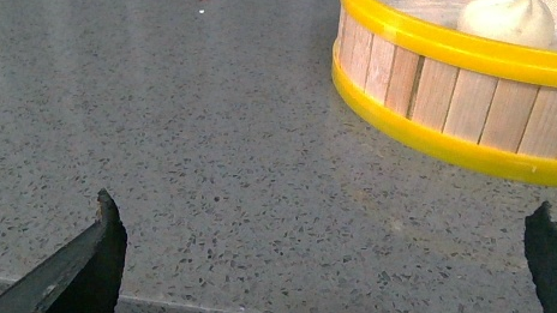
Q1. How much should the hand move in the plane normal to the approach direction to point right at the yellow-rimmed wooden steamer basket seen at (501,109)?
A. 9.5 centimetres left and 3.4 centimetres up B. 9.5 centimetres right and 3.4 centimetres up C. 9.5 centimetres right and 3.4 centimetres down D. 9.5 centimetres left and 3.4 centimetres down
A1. C.

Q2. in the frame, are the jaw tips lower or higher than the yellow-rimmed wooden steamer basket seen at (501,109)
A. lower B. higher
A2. A.

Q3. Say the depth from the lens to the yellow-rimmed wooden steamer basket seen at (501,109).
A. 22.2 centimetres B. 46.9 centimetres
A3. A.

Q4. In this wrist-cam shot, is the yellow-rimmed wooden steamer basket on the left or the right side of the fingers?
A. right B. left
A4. A.

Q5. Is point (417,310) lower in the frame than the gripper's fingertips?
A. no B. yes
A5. B.

